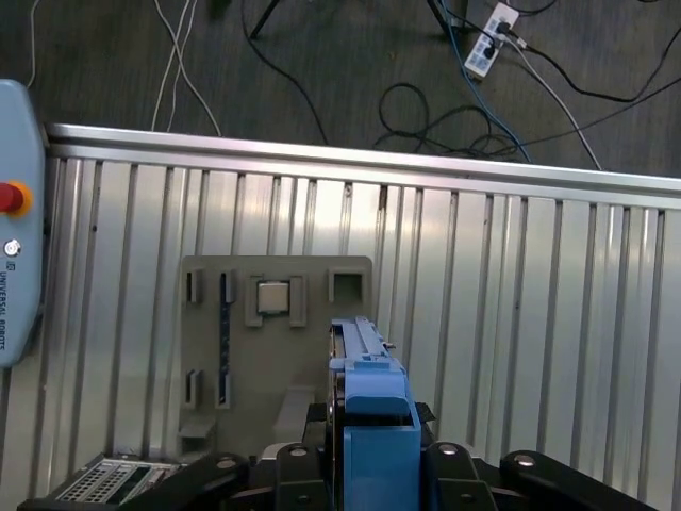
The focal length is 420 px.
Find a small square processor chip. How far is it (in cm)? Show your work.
Pixel: (273, 299)
Endpoints: (273, 281), (273, 313)
Span in the image = 313 − 281 = 32 px
Real span ≈ 3.4 cm
Depth = focal length × real span / span in the image = 420 × 3.4 / 32 = 44.6 cm
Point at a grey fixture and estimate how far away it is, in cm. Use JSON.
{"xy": [278, 320], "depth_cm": 45.9}
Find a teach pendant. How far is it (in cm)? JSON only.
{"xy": [16, 267], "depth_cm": 42.8}
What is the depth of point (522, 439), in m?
0.471
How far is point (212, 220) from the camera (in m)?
0.471
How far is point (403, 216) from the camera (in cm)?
47.5
